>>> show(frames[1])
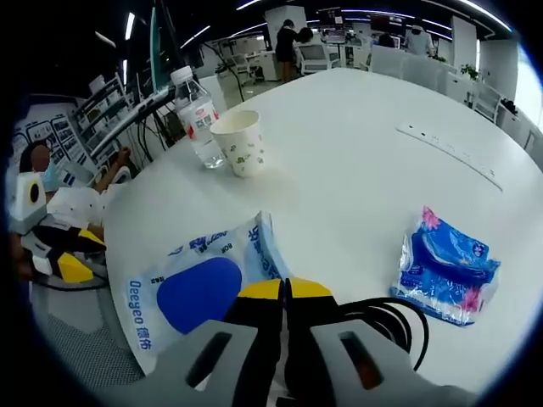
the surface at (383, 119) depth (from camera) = 310 mm.
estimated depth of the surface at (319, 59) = 2012 mm.
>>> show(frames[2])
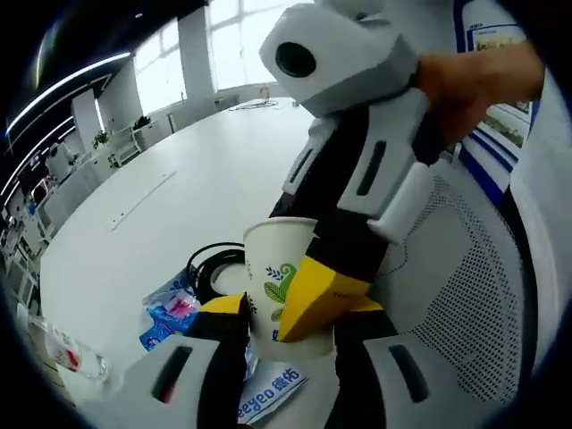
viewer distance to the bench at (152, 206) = 385 mm.
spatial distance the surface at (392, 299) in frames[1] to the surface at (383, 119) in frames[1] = 347 mm.
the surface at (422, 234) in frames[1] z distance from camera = 119 mm.
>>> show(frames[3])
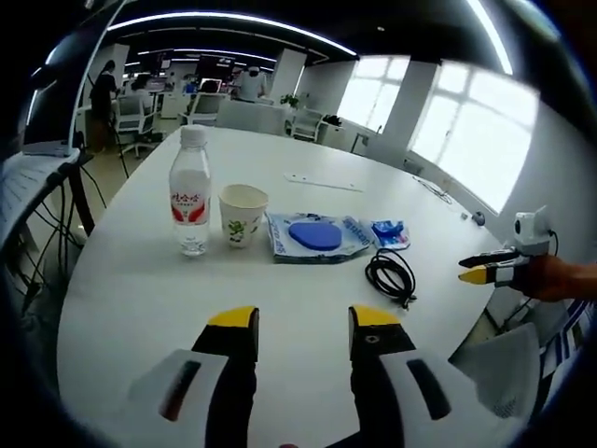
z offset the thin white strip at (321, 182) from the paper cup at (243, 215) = 372 mm.
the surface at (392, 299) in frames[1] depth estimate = 108 mm.
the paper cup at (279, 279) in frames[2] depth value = 95 mm.
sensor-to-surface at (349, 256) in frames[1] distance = 157 mm.
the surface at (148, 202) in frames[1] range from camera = 273 mm.
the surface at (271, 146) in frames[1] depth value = 301 mm.
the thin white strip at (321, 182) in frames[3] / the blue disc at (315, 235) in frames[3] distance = 308 mm.
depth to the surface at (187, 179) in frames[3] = 186 mm.
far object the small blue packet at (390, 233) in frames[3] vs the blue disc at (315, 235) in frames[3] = The small blue packet.
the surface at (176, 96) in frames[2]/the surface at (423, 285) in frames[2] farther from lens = The surface at (176, 96) in frames[2].
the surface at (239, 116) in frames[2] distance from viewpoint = 1073 mm.
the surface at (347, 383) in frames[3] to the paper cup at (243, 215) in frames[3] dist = 252 mm.
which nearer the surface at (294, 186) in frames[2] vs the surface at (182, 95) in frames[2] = The surface at (294, 186) in frames[2].
